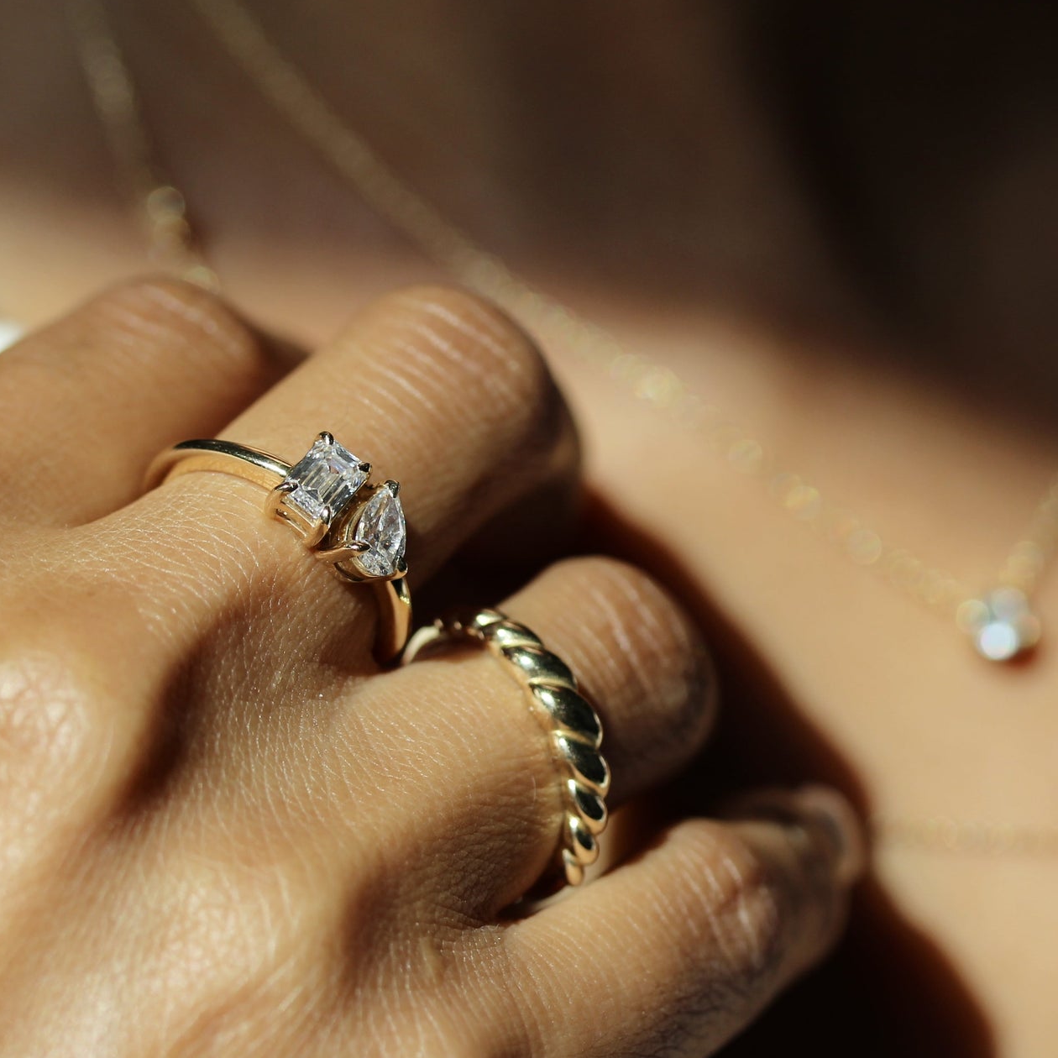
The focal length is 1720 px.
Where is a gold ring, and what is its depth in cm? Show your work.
Pixel: (556, 715)
Edges: (477, 610), (602, 852)
Span in the image = √((602 - 477)² + (852 - 610)²) = 272 px
Real span ≈ 2.0 cm
Depth = focal length · real span / span in the image = 1720 · 2.0 / 272 = 12.6 cm
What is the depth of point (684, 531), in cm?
16.9
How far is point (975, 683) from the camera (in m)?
0.176
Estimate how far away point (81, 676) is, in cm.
11.3
